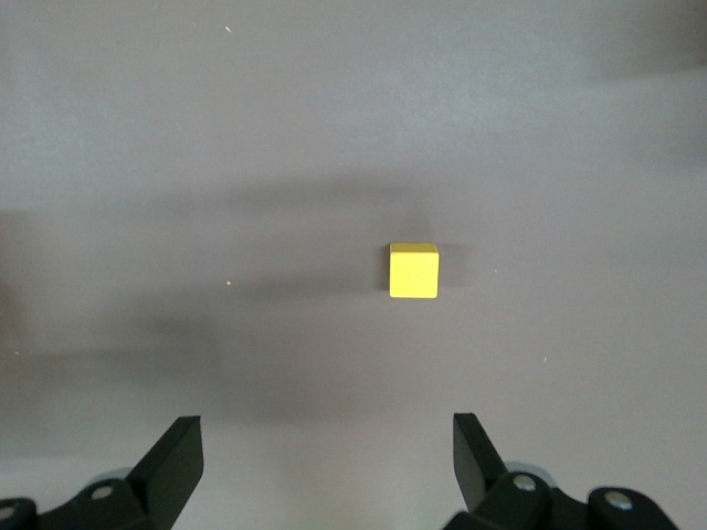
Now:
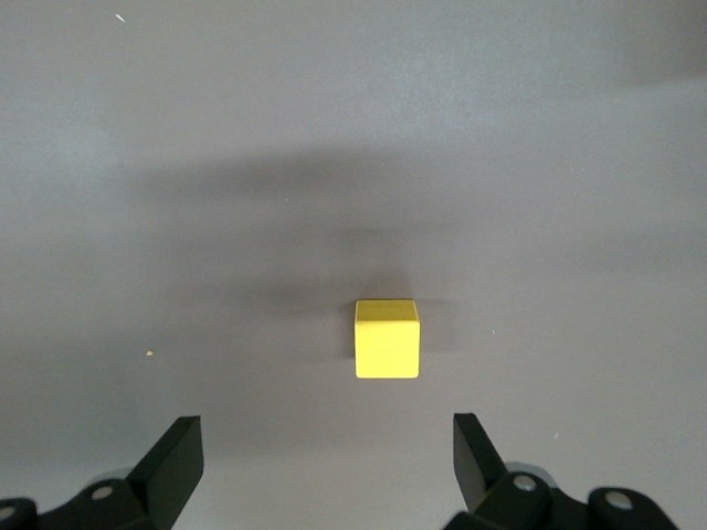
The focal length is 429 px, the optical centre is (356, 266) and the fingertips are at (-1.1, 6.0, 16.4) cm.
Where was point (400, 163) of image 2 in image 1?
[426, 138]
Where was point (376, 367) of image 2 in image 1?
[404, 288]
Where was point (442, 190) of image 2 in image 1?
[457, 158]
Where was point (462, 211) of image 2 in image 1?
[472, 175]
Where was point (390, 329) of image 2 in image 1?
[416, 258]
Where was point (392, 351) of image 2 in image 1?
[417, 276]
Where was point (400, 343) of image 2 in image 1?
[423, 270]
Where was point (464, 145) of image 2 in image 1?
[475, 124]
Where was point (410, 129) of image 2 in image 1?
[434, 112]
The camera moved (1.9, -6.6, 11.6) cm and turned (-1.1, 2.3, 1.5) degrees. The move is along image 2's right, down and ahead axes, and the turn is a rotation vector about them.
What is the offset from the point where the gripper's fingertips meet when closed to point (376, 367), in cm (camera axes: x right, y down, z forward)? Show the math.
Same point in image 1: (404, 288)
Lens distortion: small
Without the rotation = (404, 288) rotated by (1.1, -2.3, -1.5) degrees = (387, 279)
Parallax in y = 279 - 367 = -88 px
Pixels from centre = 279 - 266 = 13 px
Depth = (focal length * move down - pixels from centre * move ahead) / parallax = (429 * (-6.6) - 13 * 11.6) / (-88) = (-2831.4 - 150.8) / (-88) = -2982.2 / (-88) = 33.9 cm
Right of the camera = (x - centre x) * depth / focal length = (376 - 356) * 33.9 / 429 = 1.6 cm
Down from the camera = (y - centre y) * depth / focal length = (367 - 266) * 33.9 / 429 = 8.0 cm
Offset = (right, down, depth) - fingertips = (1.6, 8.0, 33.9) - (-1.1, 6.0, 16.4) = (2.7, 2.0, 17.5) cm
Between the fingers? no
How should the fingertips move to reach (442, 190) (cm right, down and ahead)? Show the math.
Same point in image 1: (457, 158)
Lens distortion: small
Without the rotation = (457, 158) rotated by (1.1, -2.3, -1.5) degrees = (437, 148)
Parallax in y = 148 - 190 = -42 px
Pixels from centre = 148 - 266 = -118 px
Depth = (focal length * move down - pixels from centre * move ahead) / parallax = (429 * (-6.6) - (-118) * 11.6) / (-42) = (-2831.4 - (-1368.8)) / (-42) = -1462.6 / (-42) = 34.8 cm
Right of the camera = (x - centre x) * depth / focal length = (442 - 356) * 34.8 / 429 = 7.0 cm
Down from the camera = (y - centre y) * depth / focal length = (190 - 266) * 34.8 / 429 = -6.2 cm
Offset = (right, down, depth) - fingertips = (7.0, -6.2, 34.8) - (-1.1, 6.0, 16.4) = (8.1, -12.2, 18.4) cm
Between the fingers? no
